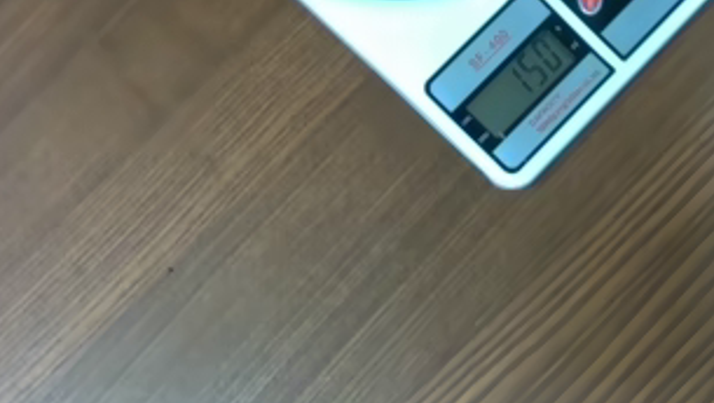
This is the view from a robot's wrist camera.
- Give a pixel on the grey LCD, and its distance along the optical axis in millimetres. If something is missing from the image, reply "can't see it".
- (523,80), 331 millimetres
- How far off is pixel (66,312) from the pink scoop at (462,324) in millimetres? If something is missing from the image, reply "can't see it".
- can't see it
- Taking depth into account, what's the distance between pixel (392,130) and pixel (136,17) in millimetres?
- About 129 millimetres.
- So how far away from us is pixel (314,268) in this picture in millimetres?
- About 349 millimetres.
